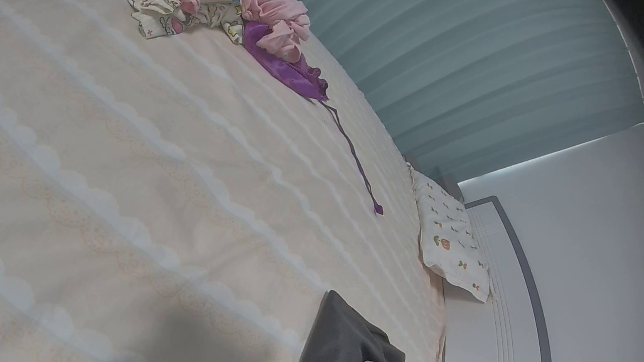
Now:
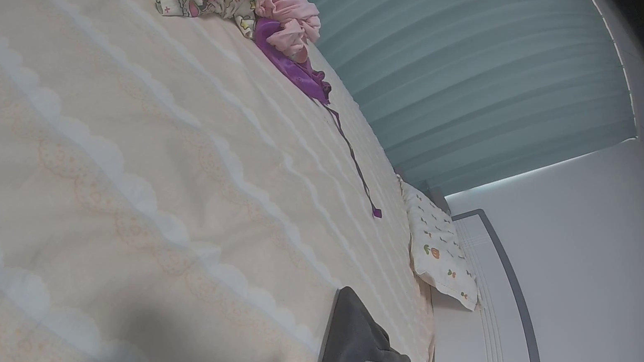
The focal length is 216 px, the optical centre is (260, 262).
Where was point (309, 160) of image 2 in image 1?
[300, 167]
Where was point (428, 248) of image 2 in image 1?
[438, 239]
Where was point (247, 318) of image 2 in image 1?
[233, 327]
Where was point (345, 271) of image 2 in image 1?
[338, 274]
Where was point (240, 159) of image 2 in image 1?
[225, 182]
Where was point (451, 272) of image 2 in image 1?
[462, 263]
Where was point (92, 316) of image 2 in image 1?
[106, 334]
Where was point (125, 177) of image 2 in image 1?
[122, 219]
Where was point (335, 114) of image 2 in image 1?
[334, 111]
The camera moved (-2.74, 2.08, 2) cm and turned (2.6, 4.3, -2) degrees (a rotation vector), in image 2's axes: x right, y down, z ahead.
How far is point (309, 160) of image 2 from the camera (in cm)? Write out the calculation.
Same point in image 1: (300, 167)
Lens distortion: too large to triangulate
Estimated depth: about 26.7 cm
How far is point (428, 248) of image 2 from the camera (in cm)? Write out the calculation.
Same point in image 1: (438, 239)
Lens distortion: too large to triangulate
Estimated depth: about 70.3 cm
